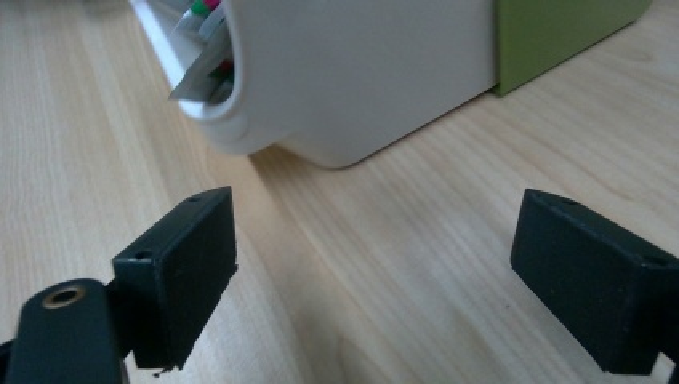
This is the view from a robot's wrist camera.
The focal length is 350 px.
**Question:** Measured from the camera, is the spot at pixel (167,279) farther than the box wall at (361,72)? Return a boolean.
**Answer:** false

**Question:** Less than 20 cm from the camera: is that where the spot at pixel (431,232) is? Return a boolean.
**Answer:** true

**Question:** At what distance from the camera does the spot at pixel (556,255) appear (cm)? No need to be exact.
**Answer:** 8 cm

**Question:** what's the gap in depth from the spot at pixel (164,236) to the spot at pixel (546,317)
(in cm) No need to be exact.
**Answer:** 5 cm

